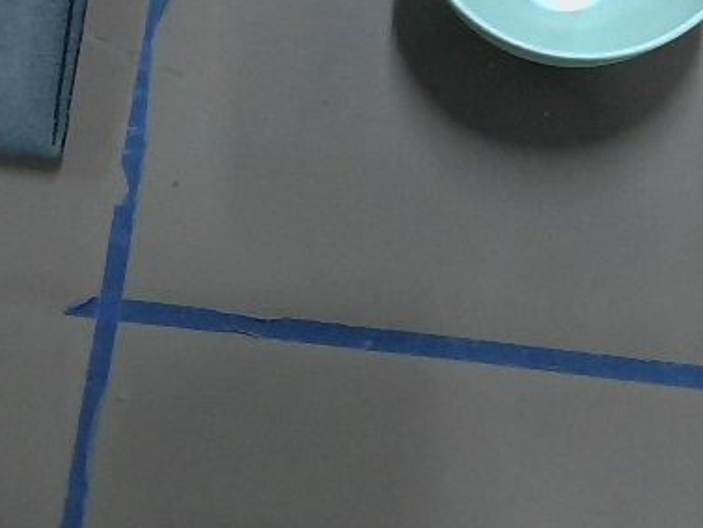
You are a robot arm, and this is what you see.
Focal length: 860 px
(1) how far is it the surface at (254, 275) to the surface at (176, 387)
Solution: 58 millimeters
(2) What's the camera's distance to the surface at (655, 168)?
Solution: 361 millimeters
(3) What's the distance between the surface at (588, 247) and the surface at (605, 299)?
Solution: 23 millimeters
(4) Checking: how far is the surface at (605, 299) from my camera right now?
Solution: 360 millimeters
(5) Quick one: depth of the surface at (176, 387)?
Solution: 378 millimeters
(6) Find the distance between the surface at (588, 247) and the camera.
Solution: 362 millimeters
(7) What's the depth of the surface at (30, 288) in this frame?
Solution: 388 millimeters
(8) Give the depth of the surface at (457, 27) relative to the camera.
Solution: 376 millimeters
